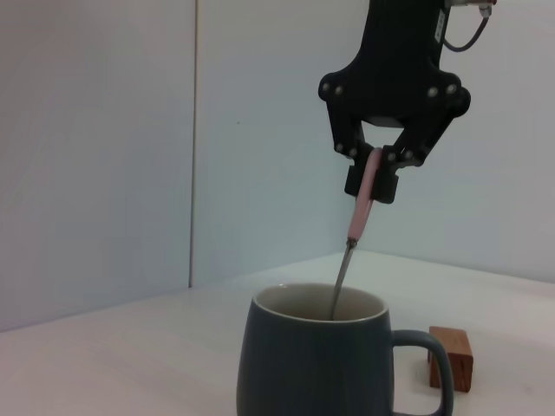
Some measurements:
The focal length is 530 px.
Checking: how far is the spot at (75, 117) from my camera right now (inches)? 21.0 in
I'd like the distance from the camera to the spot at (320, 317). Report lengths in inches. 12.7 in
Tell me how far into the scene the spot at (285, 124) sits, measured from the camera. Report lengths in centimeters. 82.1 cm
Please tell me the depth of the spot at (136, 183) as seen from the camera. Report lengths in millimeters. 606 mm
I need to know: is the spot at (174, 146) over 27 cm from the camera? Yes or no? Yes
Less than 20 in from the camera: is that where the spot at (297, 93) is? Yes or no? No
